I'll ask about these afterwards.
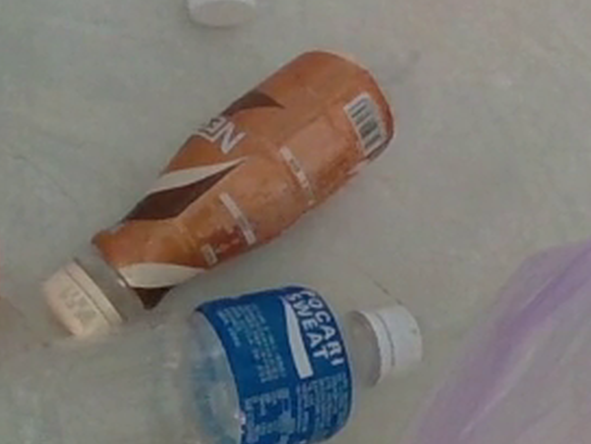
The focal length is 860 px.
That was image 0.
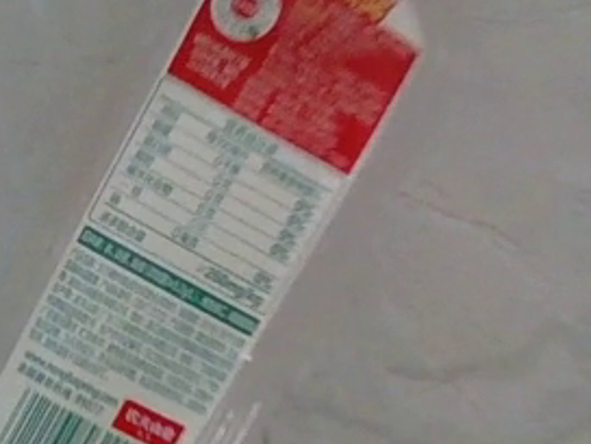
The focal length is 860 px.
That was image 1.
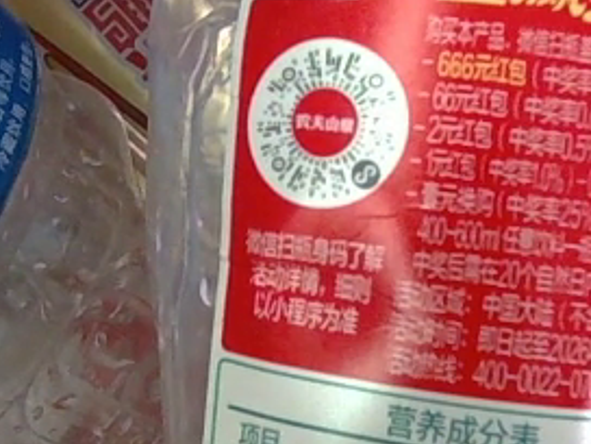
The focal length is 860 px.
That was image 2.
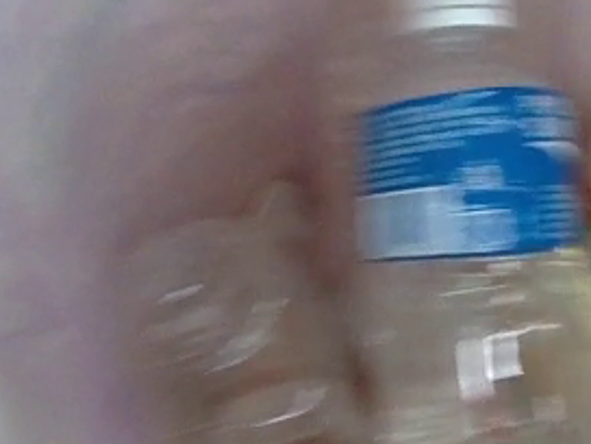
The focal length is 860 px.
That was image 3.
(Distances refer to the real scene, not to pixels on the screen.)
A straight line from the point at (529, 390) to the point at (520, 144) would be 6.6 centimetres long.
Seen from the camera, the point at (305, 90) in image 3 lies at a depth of 26.4 centimetres.
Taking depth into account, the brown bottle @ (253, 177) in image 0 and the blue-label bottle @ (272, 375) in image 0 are 8.2 centimetres apart.
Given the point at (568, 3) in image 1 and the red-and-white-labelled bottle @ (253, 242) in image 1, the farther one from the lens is the point at (568, 3) in image 1.
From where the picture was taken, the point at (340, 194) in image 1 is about 16.4 centimetres away.
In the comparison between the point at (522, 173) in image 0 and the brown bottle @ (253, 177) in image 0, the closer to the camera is the brown bottle @ (253, 177) in image 0.
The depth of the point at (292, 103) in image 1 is 16.3 centimetres.
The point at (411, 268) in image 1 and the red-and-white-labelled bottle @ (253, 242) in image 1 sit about 7.0 centimetres from each other.
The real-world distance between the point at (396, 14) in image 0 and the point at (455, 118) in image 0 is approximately 6.8 centimetres.
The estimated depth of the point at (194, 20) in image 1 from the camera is 16.3 centimetres.
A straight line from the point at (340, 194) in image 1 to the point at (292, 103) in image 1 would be 2.0 centimetres long.
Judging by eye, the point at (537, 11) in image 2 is 6.1 centimetres from the camera.
